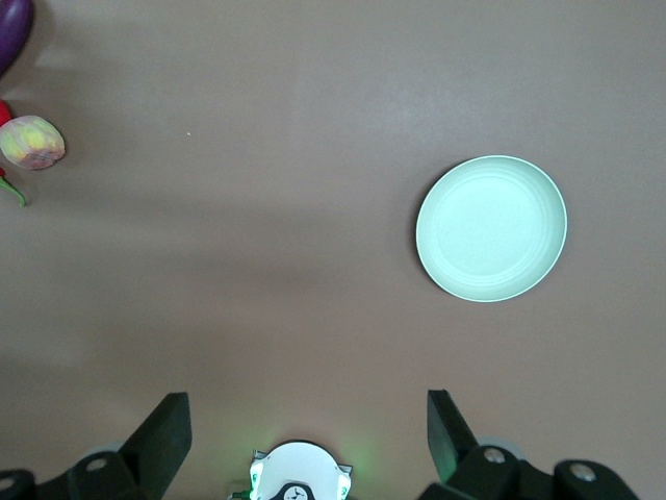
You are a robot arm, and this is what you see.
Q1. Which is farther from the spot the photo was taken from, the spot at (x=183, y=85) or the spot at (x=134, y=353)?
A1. Probably the spot at (x=134, y=353).

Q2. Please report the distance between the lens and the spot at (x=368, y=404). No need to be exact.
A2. Estimated at 711 mm.

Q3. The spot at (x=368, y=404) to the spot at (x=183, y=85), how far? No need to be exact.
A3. ~602 mm

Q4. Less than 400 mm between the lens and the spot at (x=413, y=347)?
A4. no

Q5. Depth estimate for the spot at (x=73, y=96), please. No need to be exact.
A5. Roughly 608 mm.

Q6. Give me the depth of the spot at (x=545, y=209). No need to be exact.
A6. I'd estimate 607 mm.

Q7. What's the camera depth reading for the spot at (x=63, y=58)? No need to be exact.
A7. 595 mm from the camera.

